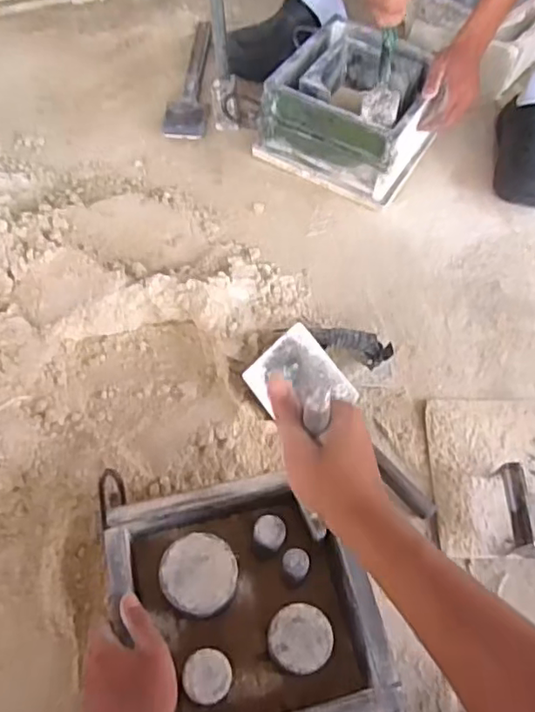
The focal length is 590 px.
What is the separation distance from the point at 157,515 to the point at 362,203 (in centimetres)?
59.4

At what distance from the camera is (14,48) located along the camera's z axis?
1179 millimetres

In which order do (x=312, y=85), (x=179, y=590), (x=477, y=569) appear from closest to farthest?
(x=179, y=590) → (x=477, y=569) → (x=312, y=85)

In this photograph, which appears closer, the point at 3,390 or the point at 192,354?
the point at 3,390

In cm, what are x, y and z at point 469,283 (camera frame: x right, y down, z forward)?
(30.5, -11.0, 90.2)

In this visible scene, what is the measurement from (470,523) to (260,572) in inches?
10.62

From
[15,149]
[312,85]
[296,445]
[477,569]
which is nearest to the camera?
[296,445]

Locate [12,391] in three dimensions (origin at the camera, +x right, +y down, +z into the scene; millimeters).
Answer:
(-319, 44, 744)

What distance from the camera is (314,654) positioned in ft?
1.765

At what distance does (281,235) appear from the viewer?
92.1 cm

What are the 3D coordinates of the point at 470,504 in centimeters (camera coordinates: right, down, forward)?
(25.1, 18.4, 73.4)

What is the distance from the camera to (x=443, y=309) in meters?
0.882

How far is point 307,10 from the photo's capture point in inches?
41.25

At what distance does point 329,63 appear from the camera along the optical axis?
3.028ft

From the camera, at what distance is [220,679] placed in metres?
0.527

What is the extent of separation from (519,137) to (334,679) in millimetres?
820

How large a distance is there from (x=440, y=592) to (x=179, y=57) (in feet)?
3.515

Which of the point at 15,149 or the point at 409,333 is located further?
the point at 15,149

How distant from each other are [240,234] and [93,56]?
541 millimetres

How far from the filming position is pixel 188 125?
103.4cm

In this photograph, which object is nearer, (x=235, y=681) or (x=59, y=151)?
(x=235, y=681)

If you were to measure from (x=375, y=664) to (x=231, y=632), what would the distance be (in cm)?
14.5

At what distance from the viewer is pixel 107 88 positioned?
110.5 centimetres
